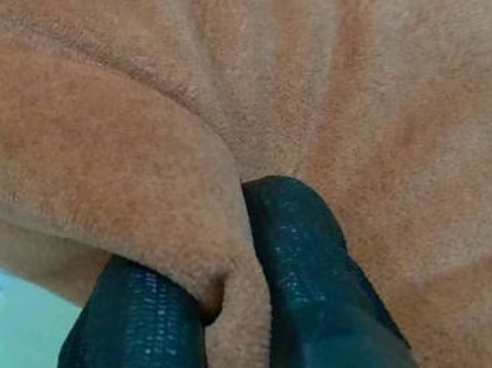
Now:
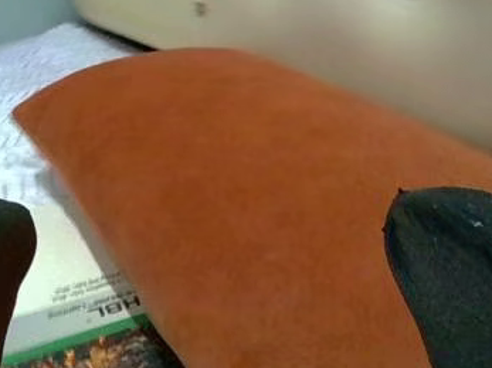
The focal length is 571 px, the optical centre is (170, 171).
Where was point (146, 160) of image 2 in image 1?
hidden
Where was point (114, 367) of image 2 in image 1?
out of view
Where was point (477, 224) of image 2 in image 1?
on the gripper
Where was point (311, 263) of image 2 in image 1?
out of view
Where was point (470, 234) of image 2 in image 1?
on the gripper
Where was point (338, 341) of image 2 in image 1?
out of view
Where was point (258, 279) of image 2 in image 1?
out of view
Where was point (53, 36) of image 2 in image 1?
out of view
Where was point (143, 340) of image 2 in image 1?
out of view
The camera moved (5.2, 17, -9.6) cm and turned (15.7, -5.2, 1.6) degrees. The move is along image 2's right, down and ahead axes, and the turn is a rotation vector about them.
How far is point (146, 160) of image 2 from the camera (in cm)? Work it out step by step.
Match in image 1: hidden, so can't triangulate
Depth ≈ 35.2 cm
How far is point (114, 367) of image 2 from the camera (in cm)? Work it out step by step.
Match in image 1: out of view, so can't triangulate
Depth ≈ 32.3 cm
